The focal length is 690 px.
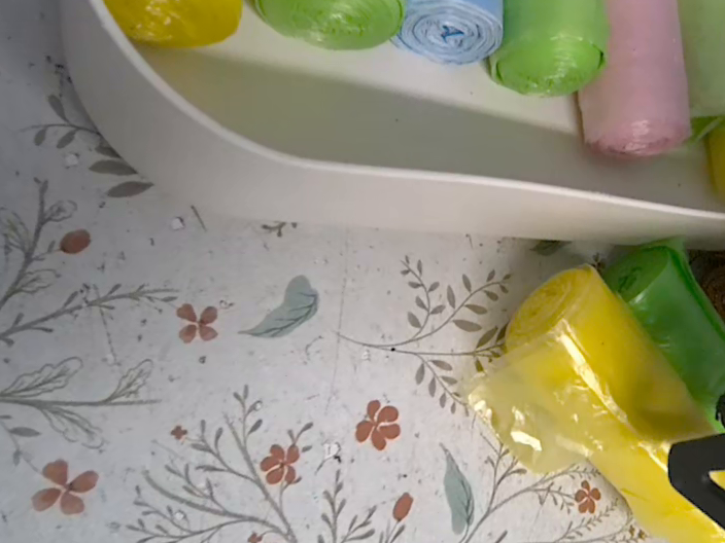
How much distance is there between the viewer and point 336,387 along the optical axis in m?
0.251

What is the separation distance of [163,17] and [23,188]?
6.0 centimetres

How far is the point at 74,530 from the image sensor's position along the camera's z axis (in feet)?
0.703

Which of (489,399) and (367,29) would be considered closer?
(367,29)

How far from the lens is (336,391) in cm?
25.1

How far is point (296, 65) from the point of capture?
26.5 cm

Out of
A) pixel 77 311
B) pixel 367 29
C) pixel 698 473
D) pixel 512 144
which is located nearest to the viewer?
pixel 698 473

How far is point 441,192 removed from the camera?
0.666ft

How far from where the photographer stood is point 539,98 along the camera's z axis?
31.2 centimetres

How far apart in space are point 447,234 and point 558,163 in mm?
70

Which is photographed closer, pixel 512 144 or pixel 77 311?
pixel 77 311

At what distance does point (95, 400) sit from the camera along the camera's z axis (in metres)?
0.223

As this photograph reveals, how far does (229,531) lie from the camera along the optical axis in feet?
0.751

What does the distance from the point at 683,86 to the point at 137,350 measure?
0.241m

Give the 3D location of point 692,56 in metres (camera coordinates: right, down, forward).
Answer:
(0.156, -0.097, 0.305)

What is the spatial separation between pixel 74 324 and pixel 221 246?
46 mm

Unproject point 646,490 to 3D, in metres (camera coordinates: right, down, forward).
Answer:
(0.115, 0.084, 0.261)

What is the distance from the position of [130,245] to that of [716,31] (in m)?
0.266

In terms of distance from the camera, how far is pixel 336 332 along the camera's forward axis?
10.04 inches

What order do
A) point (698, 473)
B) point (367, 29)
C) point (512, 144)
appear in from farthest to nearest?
point (512, 144) → point (367, 29) → point (698, 473)

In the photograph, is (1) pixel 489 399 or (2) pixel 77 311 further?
(1) pixel 489 399

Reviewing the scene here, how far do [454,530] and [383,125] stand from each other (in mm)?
147

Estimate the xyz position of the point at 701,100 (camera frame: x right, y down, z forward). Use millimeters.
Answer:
(161, -77, 303)
